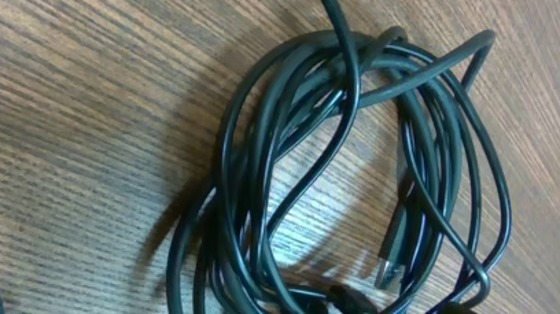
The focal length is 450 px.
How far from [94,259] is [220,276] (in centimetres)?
3.7

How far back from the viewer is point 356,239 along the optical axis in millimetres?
182

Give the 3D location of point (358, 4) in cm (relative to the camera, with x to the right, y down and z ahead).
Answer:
(2.5, -5.0, 15.0)

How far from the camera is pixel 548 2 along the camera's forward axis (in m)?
0.233

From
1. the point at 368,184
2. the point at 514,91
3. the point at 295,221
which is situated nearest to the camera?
the point at 295,221

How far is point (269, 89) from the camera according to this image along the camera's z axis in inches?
4.77

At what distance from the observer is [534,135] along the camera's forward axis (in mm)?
264

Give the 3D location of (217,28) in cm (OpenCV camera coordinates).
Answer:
(-1.7, -3.5, 11.9)

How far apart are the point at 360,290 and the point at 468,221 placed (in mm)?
79

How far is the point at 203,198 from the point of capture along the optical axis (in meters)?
0.125

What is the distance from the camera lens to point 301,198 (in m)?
0.156

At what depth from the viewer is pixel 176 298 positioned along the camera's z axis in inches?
4.80

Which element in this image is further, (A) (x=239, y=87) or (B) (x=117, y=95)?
(A) (x=239, y=87)

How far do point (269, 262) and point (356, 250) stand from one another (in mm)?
66

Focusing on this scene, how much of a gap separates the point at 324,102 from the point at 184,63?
41mm

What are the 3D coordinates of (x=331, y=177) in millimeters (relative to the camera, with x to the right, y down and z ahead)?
(18, 7, 163)

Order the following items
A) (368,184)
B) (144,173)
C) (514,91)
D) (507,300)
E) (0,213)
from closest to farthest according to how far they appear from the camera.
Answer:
1. (0,213)
2. (144,173)
3. (368,184)
4. (514,91)
5. (507,300)

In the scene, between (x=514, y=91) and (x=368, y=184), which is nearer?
(x=368, y=184)

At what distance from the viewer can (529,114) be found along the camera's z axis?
25.2 centimetres

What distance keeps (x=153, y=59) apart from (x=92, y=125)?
22mm

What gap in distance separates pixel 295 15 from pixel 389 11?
0.043m

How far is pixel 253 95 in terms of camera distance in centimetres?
13.0
